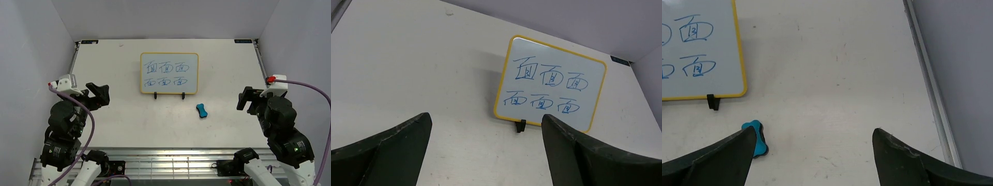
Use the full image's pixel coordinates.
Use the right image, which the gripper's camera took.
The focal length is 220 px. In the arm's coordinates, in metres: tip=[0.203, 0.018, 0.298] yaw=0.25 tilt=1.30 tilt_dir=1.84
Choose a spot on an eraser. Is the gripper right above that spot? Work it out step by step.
Eraser: pixel (760, 148)
Where the gripper would land: (826, 178)
Offset right in the picture ≈ -0.124 m
Offset up in the picture ≈ 0.050 m
Picture right, in the arm's axes = (cos(yaw), sin(yaw)) = (cos(0.25), sin(0.25)) = (0.969, 0.247)
Picture up, in the arm's axes = (-sin(yaw), cos(yaw)) = (-0.247, 0.969)
Move = offset right × picture right + offset up × picture up = -0.124 × (0.969, 0.247) + 0.050 × (-0.247, 0.969) = (-0.133, 0.018) m
Goal = tip + move = (0.203, 0.018) + (-0.133, 0.018) = (0.070, 0.036) m
Distance to move = √((-0.133)² + 0.018²) = 0.134 m
Lined up (within 0.02 m)? 0.134 ≥ 0.02, so no
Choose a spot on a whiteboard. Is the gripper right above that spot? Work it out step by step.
Whiteboard: pixel (688, 44)
Where the gripper would land: (826, 178)
Offset right in the picture ≈ -0.268 m
Offset up in the picture ≈ 0.238 m
Picture right, in the arm's axes = (cos(yaw), sin(yaw)) = (cos(0.25), sin(0.25)) = (0.969, 0.247)
Picture up, in the arm's axes = (-sin(yaw), cos(yaw)) = (-0.247, 0.969)
Move = offset right × picture right + offset up × picture up = -0.268 × (0.969, 0.247) + 0.238 × (-0.247, 0.969) = (-0.318, 0.164) m
Goal = tip + move = (0.203, 0.018) + (-0.318, 0.164) = (-0.115, 0.182) m
Distance to move = √((-0.318)² + 0.164²) = 0.358 m
Lined up (within 0.02 m)? 0.358 ≥ 0.02, so no
